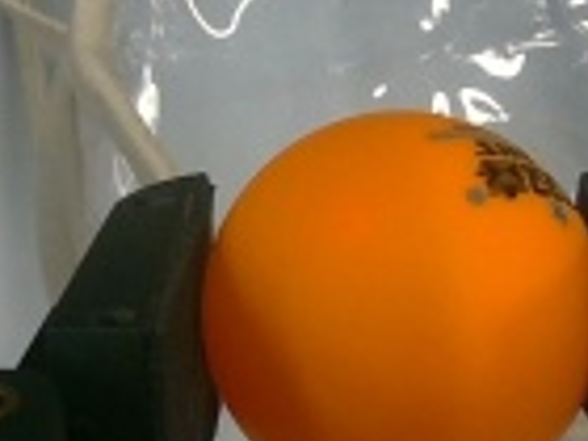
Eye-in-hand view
the depth at the orange ball seen at [401, 317] (cm)? Round it. 8
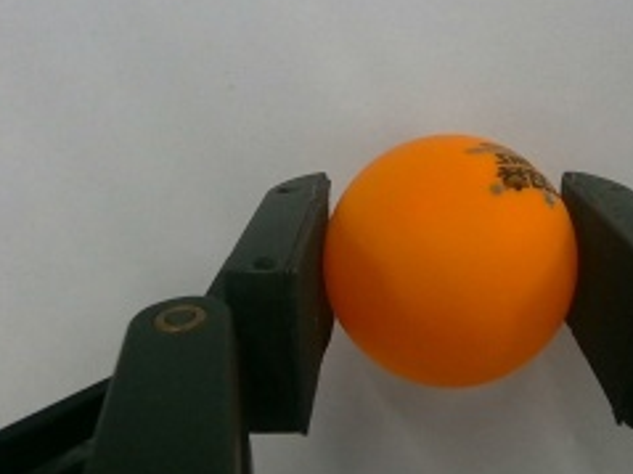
the depth at the surface at [403, 409] (cm)? Round it. 12
